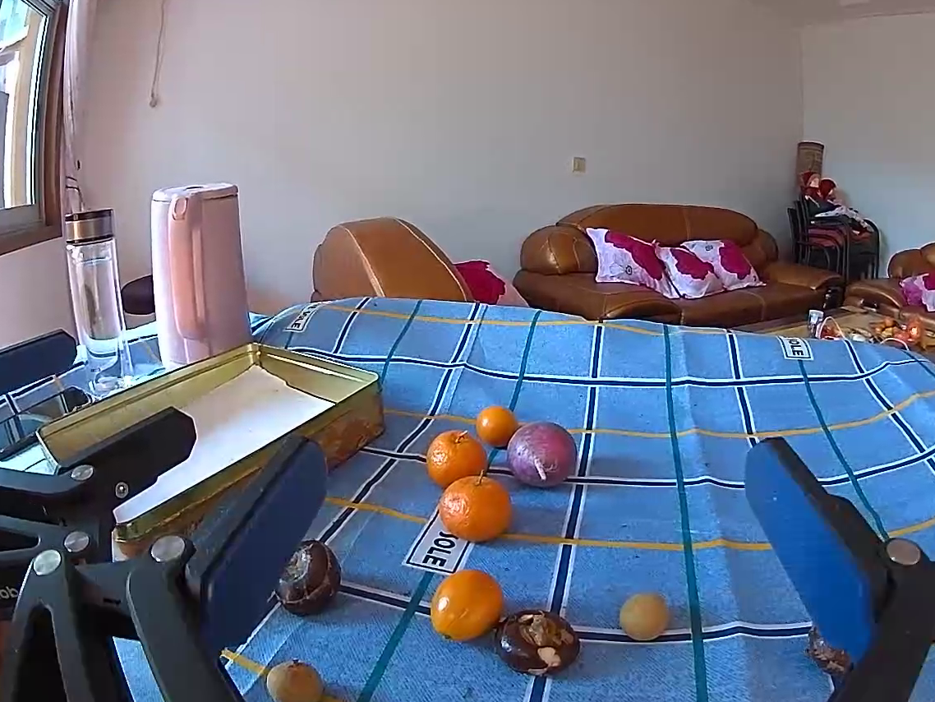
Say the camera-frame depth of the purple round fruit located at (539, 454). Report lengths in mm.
~348 mm

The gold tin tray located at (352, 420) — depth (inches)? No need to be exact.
~15 in

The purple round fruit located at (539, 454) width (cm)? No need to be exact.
~5 cm

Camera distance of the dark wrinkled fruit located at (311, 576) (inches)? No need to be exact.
~9 in

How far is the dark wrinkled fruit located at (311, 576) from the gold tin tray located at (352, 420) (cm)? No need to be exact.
~18 cm

